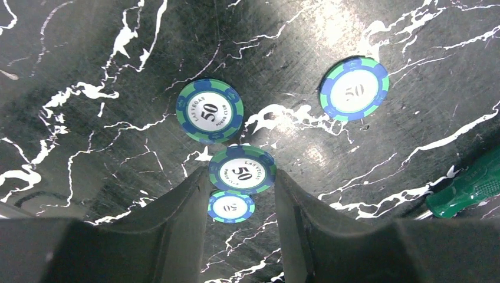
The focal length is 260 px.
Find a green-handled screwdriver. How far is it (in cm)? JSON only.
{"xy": [474, 186], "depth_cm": 17.9}
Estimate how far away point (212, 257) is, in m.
0.08
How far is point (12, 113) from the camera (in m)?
0.16
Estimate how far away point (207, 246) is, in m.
0.07
